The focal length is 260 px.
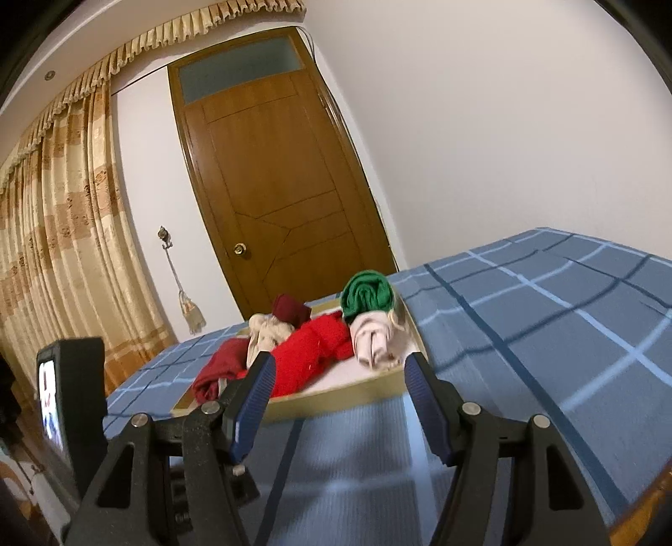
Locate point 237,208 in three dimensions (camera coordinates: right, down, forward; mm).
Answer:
(-521, -412, 1214)

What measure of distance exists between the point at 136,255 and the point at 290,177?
3.059 ft

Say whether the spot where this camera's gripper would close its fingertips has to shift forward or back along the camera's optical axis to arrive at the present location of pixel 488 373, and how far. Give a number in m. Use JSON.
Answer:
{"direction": "forward", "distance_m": 0.057}

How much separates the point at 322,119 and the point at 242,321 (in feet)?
3.946

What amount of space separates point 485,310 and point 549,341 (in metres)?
0.109

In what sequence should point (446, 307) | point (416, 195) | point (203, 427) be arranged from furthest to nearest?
point (416, 195)
point (446, 307)
point (203, 427)

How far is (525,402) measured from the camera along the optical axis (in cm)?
13.8

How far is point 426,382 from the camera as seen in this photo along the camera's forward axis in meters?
0.086

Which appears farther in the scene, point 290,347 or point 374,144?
point 374,144

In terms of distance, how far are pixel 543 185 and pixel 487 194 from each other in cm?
22.8

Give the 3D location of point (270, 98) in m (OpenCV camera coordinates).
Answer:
(-0.385, -1.074, 1.131)

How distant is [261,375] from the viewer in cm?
9.3

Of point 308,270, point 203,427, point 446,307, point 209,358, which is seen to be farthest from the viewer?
point 308,270

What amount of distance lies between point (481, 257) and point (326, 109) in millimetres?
1265

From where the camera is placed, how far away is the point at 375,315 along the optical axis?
263 millimetres

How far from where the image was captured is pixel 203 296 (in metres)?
1.241

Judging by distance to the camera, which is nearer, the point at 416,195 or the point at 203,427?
the point at 203,427

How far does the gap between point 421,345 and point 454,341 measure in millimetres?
46

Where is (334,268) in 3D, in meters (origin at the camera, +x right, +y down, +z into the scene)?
(-0.020, -0.110, 1.390)

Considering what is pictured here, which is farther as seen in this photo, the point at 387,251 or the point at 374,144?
the point at 387,251

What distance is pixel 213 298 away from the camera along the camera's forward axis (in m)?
1.256

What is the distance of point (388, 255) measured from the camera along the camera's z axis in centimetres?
144.9

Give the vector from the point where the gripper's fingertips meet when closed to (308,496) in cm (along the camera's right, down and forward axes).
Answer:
(-2.2, 10.6, 0.6)

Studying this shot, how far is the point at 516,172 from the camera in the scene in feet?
1.650

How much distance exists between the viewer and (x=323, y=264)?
137.1cm

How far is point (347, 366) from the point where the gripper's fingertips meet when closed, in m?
0.169

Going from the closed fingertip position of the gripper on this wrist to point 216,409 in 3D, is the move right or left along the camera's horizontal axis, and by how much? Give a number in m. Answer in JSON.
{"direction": "left", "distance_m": 0.041}
